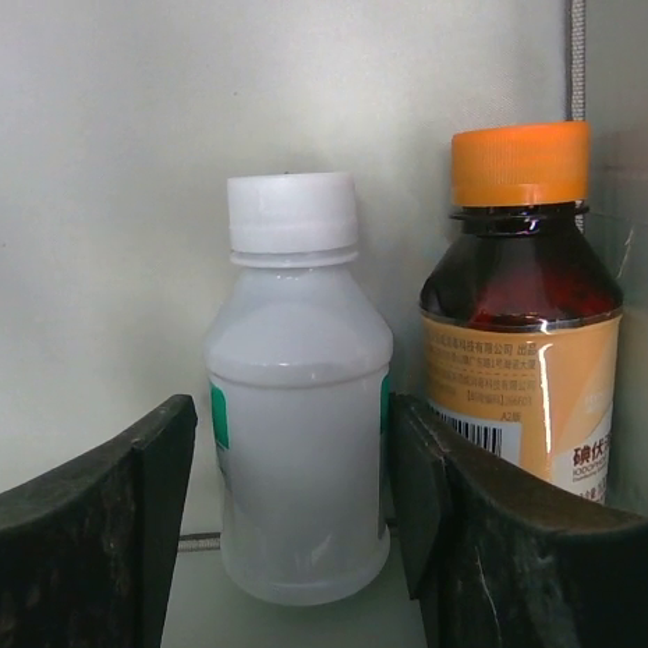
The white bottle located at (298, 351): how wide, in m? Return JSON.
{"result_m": 0.040}
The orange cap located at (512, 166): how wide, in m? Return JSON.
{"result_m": 0.016}
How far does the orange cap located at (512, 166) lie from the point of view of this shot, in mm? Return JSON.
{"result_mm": 111}
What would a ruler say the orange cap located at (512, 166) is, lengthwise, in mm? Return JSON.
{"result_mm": 27}
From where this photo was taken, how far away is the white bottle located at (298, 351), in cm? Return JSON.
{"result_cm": 11.5}
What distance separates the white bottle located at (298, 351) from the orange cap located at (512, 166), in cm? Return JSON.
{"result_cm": 5.8}
